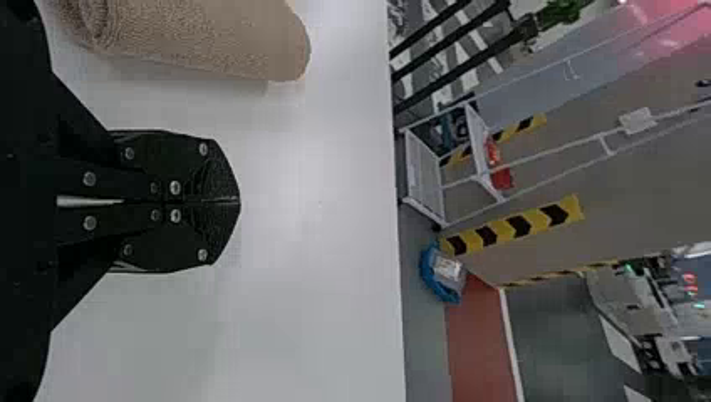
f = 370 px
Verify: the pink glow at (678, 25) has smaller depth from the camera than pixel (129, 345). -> No.
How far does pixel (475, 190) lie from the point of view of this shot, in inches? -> Approx. 88.3 inches.
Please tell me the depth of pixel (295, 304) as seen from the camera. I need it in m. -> Approx. 0.286 metres.
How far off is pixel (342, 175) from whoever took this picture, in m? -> Approx. 0.395 metres.
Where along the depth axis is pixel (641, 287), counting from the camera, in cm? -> Approx. 655.6 centimetres.
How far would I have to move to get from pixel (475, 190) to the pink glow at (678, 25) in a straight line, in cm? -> Approx. 126.7 centimetres.
